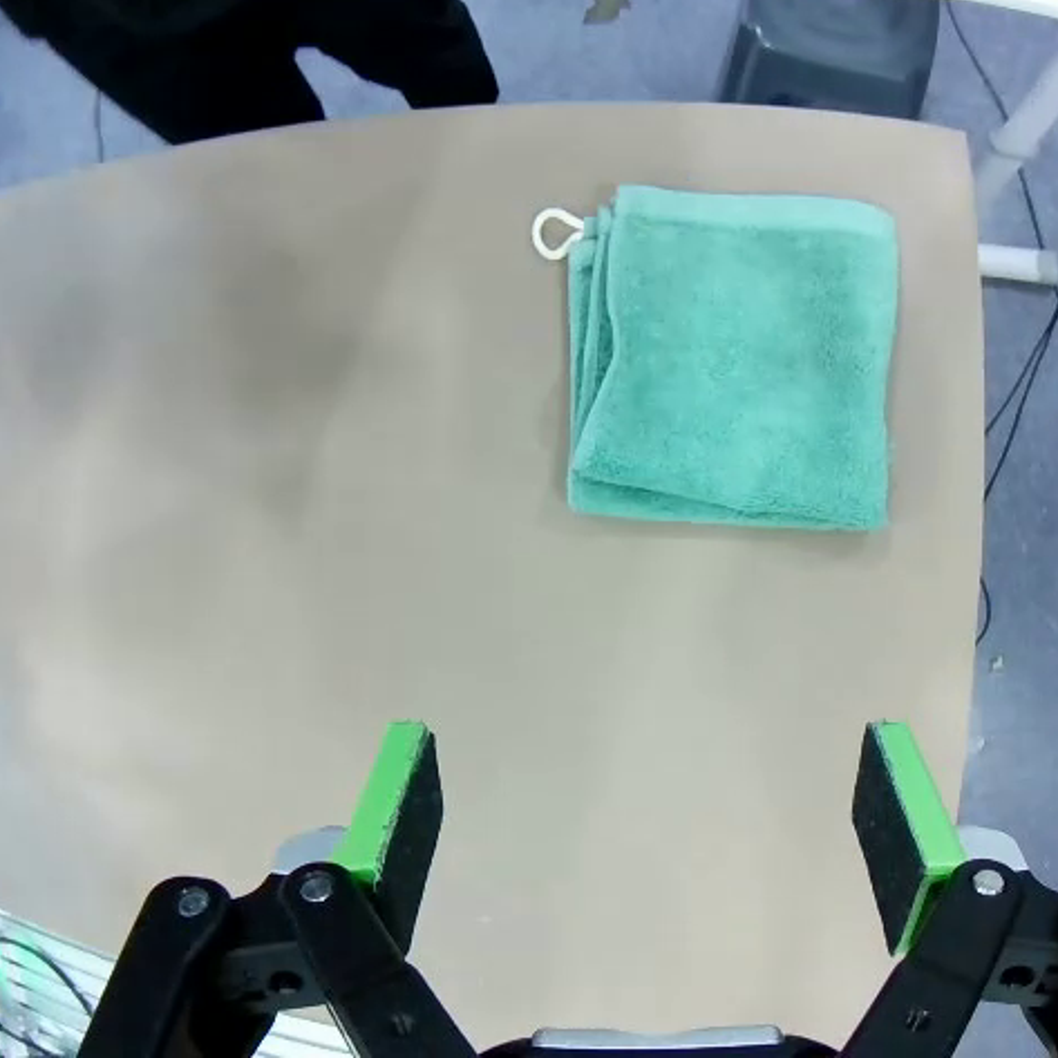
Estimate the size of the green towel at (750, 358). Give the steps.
True span ≈ 17.1 cm
Opposite edges: (571, 349), (886, 365)
Span in the image = sqrt((886 - 571)^2 + (365 - 349)^2) = 315 px
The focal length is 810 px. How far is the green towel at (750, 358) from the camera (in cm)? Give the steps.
Distance = focal length * true span / span in the image = 810 * 17.1 / 315 = 44.0 cm
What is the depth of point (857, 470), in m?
0.41
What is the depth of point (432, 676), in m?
0.45
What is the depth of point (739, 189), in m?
0.45
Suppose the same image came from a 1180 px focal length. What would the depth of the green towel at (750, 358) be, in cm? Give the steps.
Distance = focal length * true span / span in the image = 1180 * 17.1 / 315 = 64.1 cm
